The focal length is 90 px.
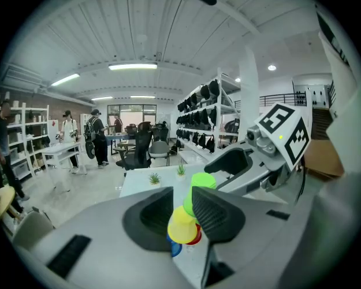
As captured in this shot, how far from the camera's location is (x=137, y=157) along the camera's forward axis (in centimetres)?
130.0

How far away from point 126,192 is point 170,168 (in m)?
0.354

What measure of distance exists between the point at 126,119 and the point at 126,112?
0.440m

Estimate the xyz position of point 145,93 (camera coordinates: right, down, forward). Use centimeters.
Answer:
(-178.2, -262.7, 394.4)

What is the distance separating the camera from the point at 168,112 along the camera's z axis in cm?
507.4

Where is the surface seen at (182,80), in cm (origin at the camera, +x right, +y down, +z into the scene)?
(8.3, -253.7, 297.5)

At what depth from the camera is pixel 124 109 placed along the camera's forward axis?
440.2 cm

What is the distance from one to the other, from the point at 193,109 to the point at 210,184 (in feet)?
7.651

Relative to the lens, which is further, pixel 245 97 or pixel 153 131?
pixel 153 131

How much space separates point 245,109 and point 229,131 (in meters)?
0.461

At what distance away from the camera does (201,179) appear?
153 millimetres

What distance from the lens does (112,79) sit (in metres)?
2.289

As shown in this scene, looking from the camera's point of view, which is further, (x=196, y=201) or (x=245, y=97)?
(x=245, y=97)

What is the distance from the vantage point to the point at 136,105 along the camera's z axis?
453.3 centimetres

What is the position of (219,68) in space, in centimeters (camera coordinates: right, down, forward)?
(57.3, -114.9, 98.8)

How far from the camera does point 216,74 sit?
1922 mm

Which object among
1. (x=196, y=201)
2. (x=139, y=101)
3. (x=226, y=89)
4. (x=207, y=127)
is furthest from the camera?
(x=139, y=101)

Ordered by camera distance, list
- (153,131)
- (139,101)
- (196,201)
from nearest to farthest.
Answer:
(196,201)
(153,131)
(139,101)

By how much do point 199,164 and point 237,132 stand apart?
1111 mm

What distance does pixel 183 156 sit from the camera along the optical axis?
2.735 meters

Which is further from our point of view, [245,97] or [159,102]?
[159,102]

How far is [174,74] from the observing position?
2.555 metres

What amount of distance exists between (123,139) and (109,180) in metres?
1.684
